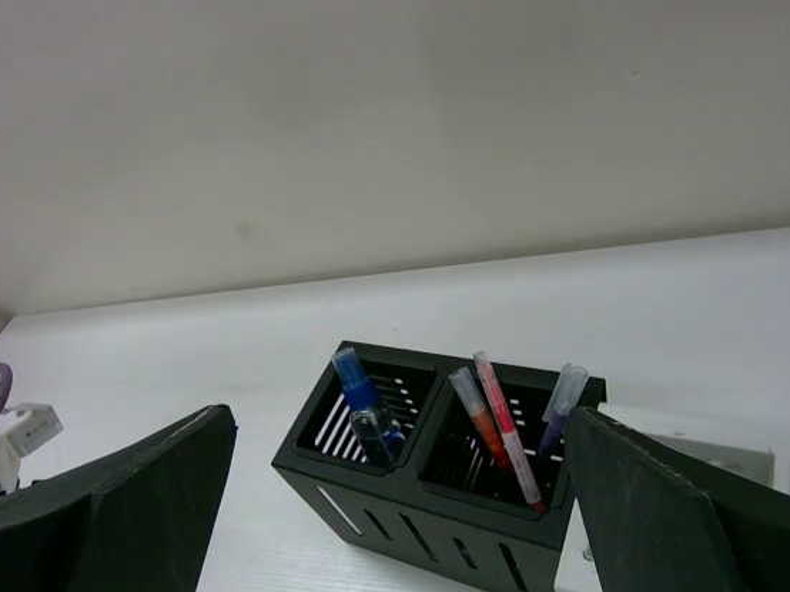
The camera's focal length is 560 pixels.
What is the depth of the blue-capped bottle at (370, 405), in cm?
40.0
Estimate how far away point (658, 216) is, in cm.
54.3
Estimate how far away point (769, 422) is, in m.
0.404
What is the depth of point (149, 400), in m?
0.642
